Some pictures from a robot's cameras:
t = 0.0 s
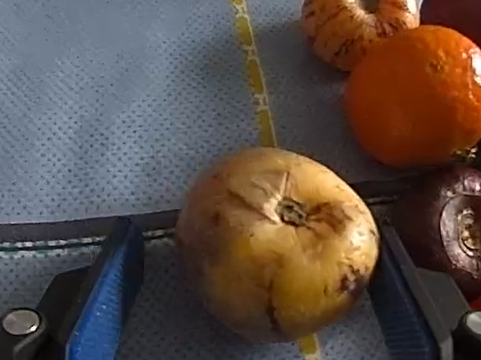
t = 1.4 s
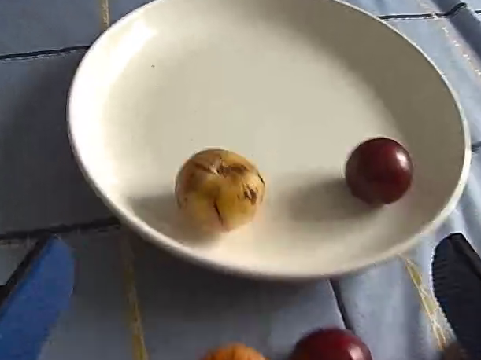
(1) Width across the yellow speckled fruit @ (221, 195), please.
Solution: I'd estimate 44 millimetres.
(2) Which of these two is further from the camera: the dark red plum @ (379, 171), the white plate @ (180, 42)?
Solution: I think the white plate.
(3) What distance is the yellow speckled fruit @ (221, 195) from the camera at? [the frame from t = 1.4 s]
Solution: Looks like 232 millimetres.
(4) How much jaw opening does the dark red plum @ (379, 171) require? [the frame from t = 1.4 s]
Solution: Close to 39 millimetres.
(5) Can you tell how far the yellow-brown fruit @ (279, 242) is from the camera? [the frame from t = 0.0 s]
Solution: It's about 96 millimetres away.
